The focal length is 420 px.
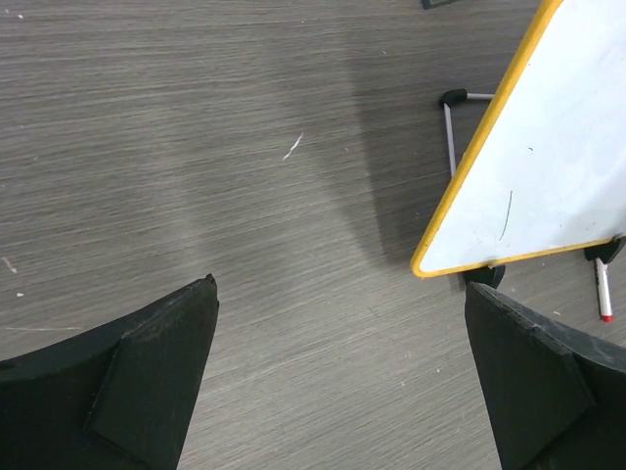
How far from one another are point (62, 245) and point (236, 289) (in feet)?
0.349

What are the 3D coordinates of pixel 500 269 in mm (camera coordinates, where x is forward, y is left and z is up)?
(335, -154, -29)

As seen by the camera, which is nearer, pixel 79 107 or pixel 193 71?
pixel 79 107

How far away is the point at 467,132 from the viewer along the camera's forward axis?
1.184ft

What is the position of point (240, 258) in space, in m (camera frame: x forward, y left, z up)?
(0.296, 0.049, -0.017)

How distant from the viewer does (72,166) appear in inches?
10.47

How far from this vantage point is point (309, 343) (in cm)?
30.9

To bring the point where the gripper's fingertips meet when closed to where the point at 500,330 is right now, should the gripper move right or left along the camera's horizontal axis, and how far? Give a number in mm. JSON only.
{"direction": "right", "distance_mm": 41}

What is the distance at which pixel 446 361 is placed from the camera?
0.347 meters

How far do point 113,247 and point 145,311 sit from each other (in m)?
0.178

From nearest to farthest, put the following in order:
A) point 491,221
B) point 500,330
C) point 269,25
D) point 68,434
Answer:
point 68,434 → point 500,330 → point 491,221 → point 269,25

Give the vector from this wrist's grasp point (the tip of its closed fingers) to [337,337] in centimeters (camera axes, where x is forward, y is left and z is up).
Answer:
(16.7, -0.9, -5.8)

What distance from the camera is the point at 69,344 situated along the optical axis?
9.2 cm

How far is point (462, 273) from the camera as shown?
1.162ft

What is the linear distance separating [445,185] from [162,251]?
0.744 ft

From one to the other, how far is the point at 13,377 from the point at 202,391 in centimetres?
23.6

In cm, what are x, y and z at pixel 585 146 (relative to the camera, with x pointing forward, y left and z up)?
(25.3, -17.3, 5.6)

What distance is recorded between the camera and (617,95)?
22.6 cm

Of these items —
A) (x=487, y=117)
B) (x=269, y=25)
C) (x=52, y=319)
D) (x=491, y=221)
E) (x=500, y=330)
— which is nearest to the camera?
(x=500, y=330)

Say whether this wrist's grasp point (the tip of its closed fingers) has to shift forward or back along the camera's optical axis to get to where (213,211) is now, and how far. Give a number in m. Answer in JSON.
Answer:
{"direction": "forward", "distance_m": 0.142}

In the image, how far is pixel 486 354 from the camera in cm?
12.1

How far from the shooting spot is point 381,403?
326 millimetres

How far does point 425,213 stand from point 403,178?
3.5 centimetres

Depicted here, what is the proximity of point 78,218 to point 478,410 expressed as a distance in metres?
0.341

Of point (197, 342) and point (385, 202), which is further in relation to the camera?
point (385, 202)

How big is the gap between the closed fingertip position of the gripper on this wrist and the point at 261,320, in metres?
0.162

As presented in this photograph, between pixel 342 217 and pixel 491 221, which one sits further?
pixel 342 217
